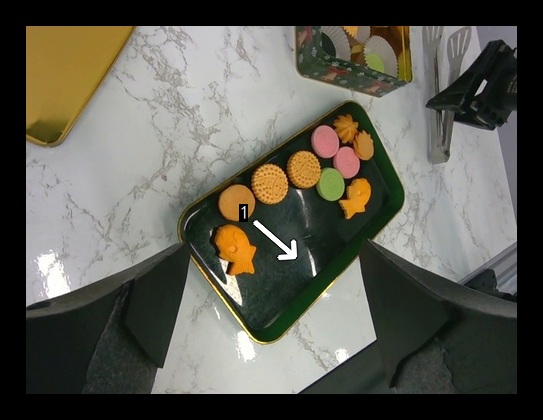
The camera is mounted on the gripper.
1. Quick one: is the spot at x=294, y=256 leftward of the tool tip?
no
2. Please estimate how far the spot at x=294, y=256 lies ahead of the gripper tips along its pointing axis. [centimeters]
11.7 centimeters
